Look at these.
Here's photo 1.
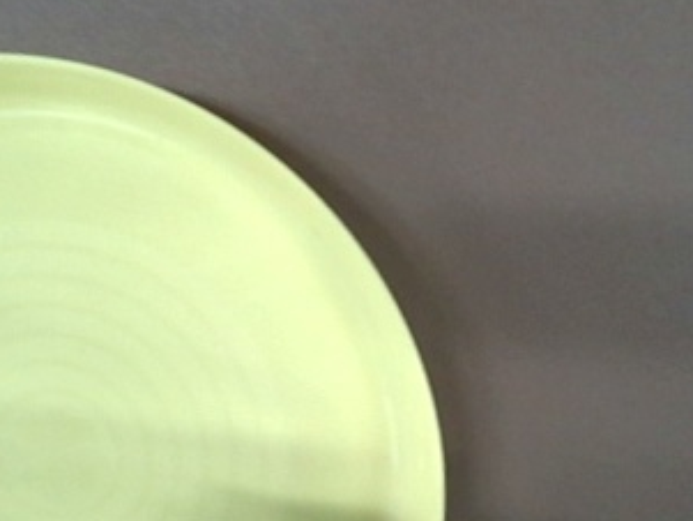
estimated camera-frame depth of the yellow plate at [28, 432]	210 millimeters
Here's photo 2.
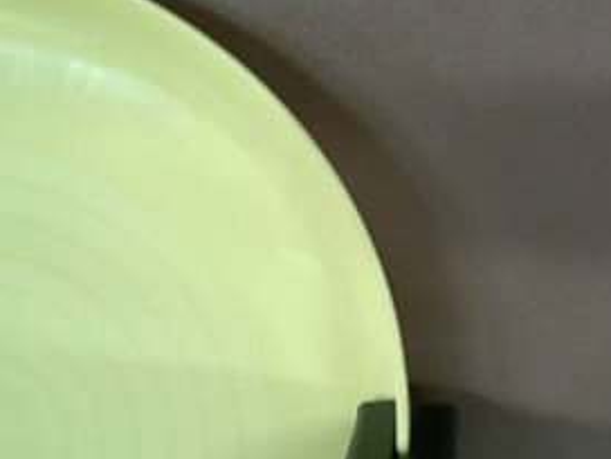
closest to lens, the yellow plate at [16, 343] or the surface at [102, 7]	the surface at [102, 7]
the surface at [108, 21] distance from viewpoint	156 millimeters
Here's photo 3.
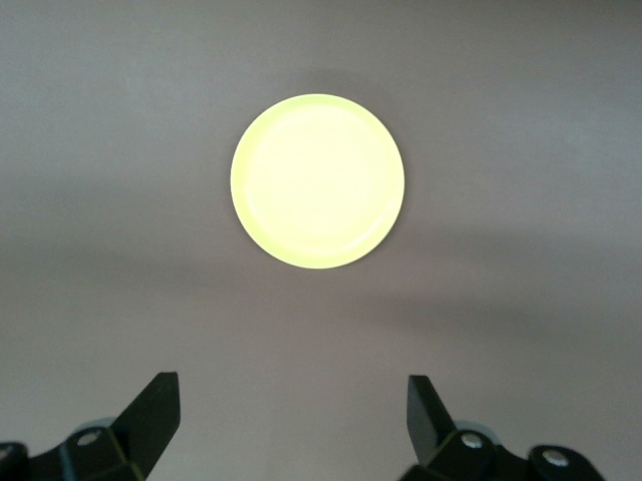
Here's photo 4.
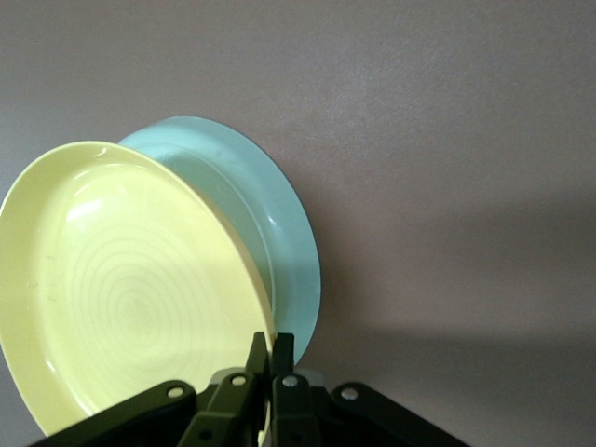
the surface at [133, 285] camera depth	199 millimeters
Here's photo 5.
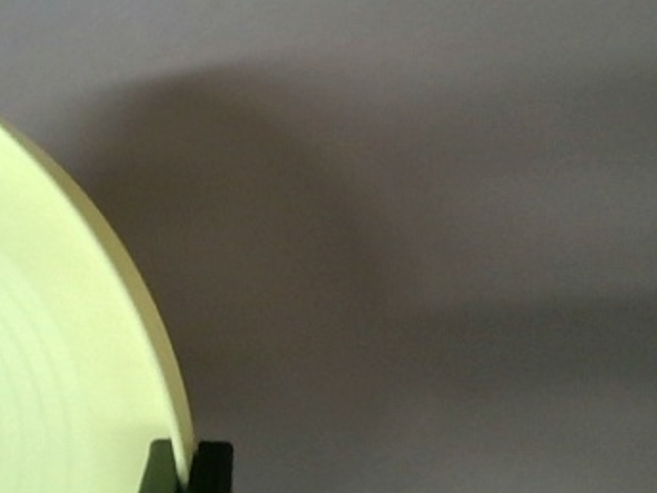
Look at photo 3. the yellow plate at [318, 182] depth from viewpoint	431 millimeters
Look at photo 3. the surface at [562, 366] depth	456 millimeters
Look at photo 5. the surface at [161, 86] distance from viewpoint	272 millimeters
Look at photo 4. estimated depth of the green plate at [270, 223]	194 millimeters
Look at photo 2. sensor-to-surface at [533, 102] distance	150 millimeters
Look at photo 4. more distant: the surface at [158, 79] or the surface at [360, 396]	the surface at [158, 79]
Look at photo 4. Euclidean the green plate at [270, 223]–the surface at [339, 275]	46 millimeters
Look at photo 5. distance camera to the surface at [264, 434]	310 millimeters
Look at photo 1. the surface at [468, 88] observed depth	192 millimeters
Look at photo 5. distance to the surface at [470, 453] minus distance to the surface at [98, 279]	136 millimeters
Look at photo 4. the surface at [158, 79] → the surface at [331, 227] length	144 millimeters
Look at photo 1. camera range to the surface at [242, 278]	198 millimeters
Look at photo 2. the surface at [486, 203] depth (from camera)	156 millimeters
